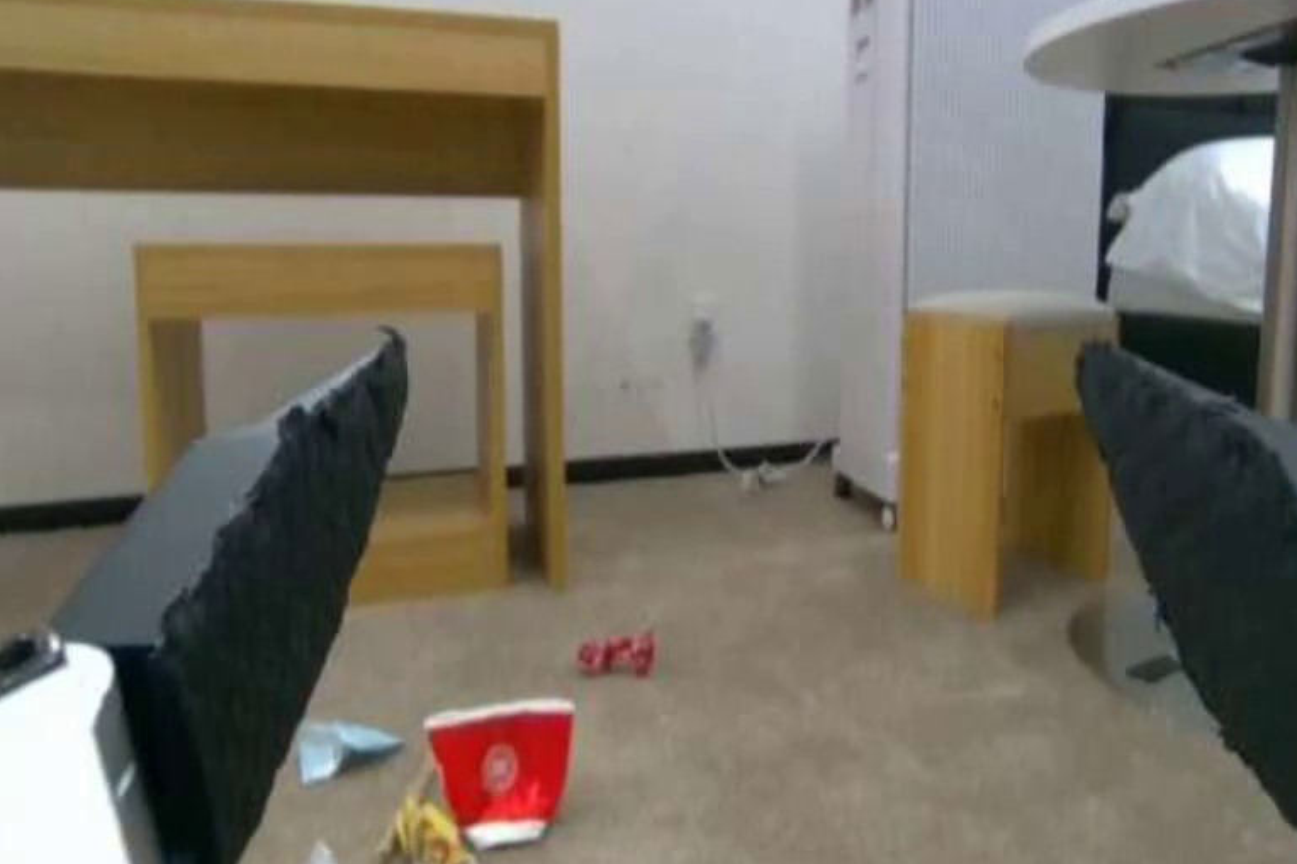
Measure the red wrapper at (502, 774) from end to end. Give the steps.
Actual size ~ 13.4 cm
Edges: (443, 784), (567, 765)
Size in the image = sqrt((567 - 443)**2 + (784 - 765)**2) = 125 px
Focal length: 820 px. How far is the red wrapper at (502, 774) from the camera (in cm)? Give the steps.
Depth = focal length * actual size / size in the image = 820 * 13.4 / 125 = 87.9 cm
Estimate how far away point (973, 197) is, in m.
1.821
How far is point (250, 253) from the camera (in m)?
1.363
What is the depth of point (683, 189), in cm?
222.9
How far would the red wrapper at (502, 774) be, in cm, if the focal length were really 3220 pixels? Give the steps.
Depth = focal length * actual size / size in the image = 3220 * 13.4 / 125 = 345.2 cm
